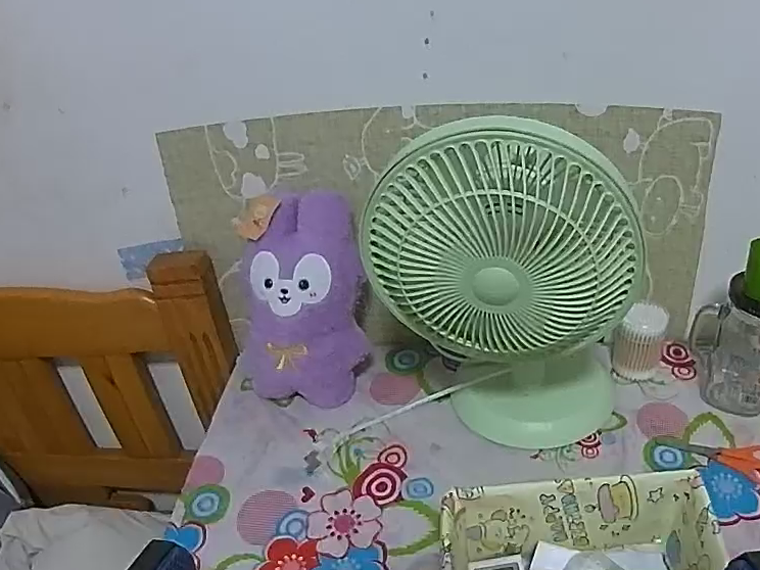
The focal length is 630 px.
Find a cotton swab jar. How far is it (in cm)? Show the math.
Location: (642, 343)
Opposite edges: (628, 381), (647, 302)
Apparent span = √((647 - 628)² + (381 - 302)²) = 81 px
Physical span ≈ 9.2 cm
Depth = focal length × physical span / apparent span = 630 × 9.2 / 81 = 71.6 cm
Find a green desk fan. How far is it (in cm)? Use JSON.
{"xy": [509, 277], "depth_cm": 44.5}
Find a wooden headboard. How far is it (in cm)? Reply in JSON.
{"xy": [18, 369], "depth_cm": 75.7}
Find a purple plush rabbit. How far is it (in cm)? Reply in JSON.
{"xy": [304, 302], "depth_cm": 61.8}
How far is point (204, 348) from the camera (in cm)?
71.7
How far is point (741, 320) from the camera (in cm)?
57.2
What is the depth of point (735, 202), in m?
0.636
